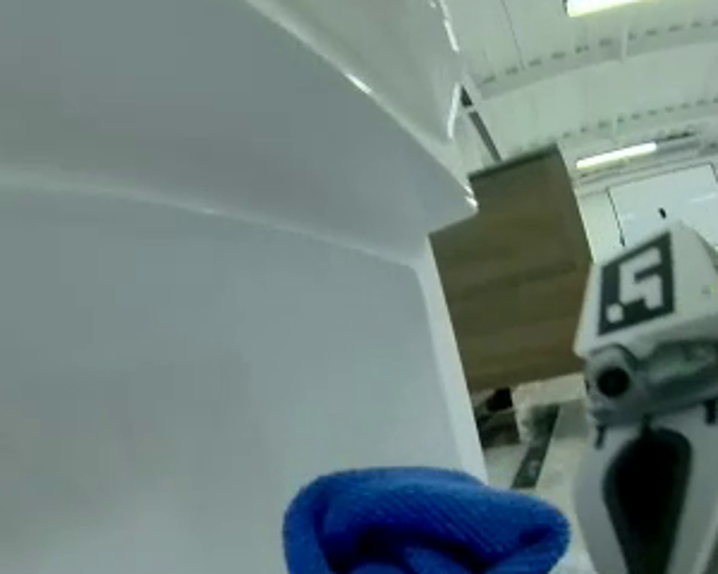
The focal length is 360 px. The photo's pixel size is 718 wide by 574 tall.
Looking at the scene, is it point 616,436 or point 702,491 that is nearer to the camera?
point 702,491

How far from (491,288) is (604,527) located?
819mm

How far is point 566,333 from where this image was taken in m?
0.778

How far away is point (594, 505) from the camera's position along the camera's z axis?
130 millimetres

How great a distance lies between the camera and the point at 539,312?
0.819m

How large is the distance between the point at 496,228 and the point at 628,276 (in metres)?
0.762

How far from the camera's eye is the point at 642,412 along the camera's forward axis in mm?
144

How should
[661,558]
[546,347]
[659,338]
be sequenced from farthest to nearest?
[546,347], [659,338], [661,558]

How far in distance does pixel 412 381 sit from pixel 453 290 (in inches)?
31.54

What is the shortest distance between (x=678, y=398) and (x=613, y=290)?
7.0cm

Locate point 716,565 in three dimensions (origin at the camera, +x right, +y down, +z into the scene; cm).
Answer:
(12.4, 8.7, 6.2)

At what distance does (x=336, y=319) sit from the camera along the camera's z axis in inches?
6.56

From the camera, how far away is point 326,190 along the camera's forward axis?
0.168 metres

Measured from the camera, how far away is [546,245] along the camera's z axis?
0.813 m

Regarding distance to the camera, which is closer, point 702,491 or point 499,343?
point 702,491

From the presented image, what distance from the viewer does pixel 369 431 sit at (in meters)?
0.155

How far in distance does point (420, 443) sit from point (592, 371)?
10.1 centimetres

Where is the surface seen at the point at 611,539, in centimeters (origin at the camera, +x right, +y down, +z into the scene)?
(11.2, 10.6, 10.8)

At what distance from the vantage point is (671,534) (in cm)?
8.4

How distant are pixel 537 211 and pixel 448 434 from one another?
0.781 meters

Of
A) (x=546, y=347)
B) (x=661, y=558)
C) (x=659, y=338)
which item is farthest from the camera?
(x=546, y=347)

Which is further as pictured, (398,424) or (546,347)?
(546,347)

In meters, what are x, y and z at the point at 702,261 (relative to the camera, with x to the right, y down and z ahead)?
(0.153, -0.022, 0.126)
